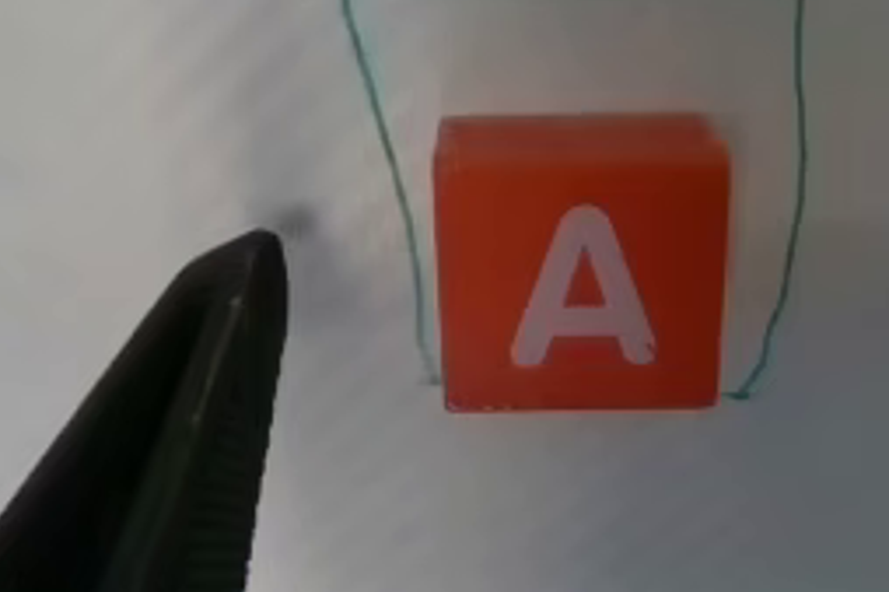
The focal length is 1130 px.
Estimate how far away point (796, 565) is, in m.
0.149
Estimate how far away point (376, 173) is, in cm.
12.7
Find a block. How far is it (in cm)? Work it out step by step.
Pixel: (582, 264)
Endpoints: (439, 260), (726, 260)
Span in pixels = 726 - 439 = 287 px
Real span ~ 2.9 cm
Depth = focal length * real span / span in pixels = 1130 * 2.9 / 287 = 11.4 cm
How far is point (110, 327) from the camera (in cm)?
13.5
